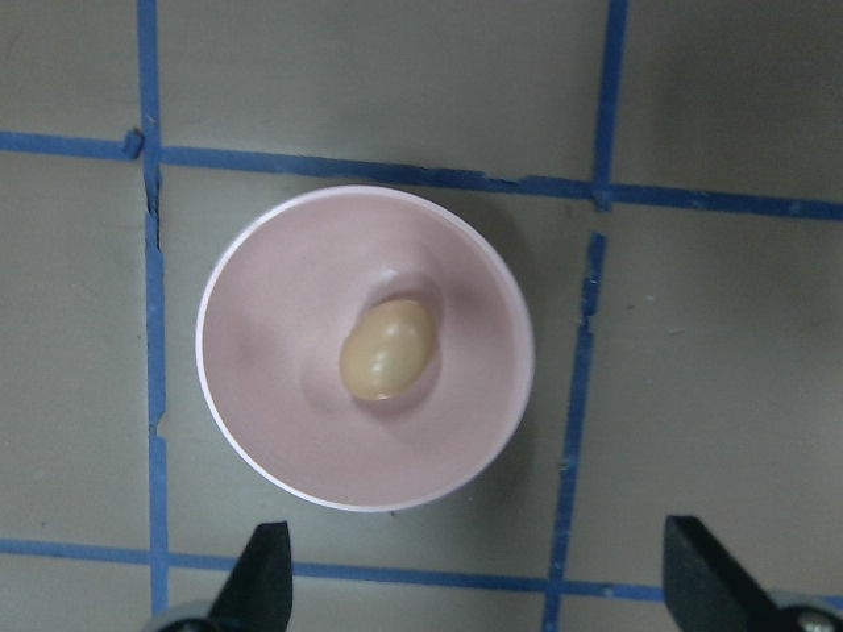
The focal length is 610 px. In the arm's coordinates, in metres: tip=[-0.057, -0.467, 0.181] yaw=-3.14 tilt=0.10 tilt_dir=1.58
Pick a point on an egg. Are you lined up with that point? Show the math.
Egg: pixel (387, 352)
Where the gripper would land: (447, 359)
Error right in the picture ≈ -0.030 m
Error up in the picture ≈ 0.011 m
Picture right, in the arm's axes = (cos(yaw), sin(yaw)) = (cos(-3.14), sin(-3.14)) = (-1.000, -0.002)
Picture up, in the arm's axes = (-sin(yaw), cos(yaw)) = (0.002, -1.000)
Move = error right × picture right + error up × picture up = -0.030 × (-1.000, -0.002) + 0.011 × (0.002, -1.000) = (0.030, -0.011) m
Goal = tip + move = (-0.057, -0.467) + (0.030, -0.011) = (-0.027, -0.478) m
Distance to move = √(0.030² + (-0.011)²) = 0.032 m
Lined up (within 0.02 m)? 0.032 ≥ 0.02, so no
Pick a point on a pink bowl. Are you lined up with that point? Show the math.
Pink bowl: pixel (337, 250)
Where the gripper would land: (447, 359)
Error right in the picture ≈ -0.057 m
Error up in the picture ≈ 0.059 m
Picture right, in the arm's axes = (cos(yaw), sin(yaw)) = (cos(-3.14), sin(-3.14)) = (-1.000, -0.002)
Picture up, in the arm's axes = (-sin(yaw), cos(yaw)) = (0.002, -1.000)
Move = error right × picture right + error up × picture up = -0.057 × (-1.000, -0.002) + 0.059 × (0.002, -1.000) = (0.057, -0.059) m
Goal = tip + move = (-0.057, -0.467) + (0.057, -0.059) = (0.000, -0.526) m
Distance to move = √(0.057² + (-0.059)²) = 0.082 m
Lined up (within 0.02 m)? 0.082 ≥ 0.02, so no
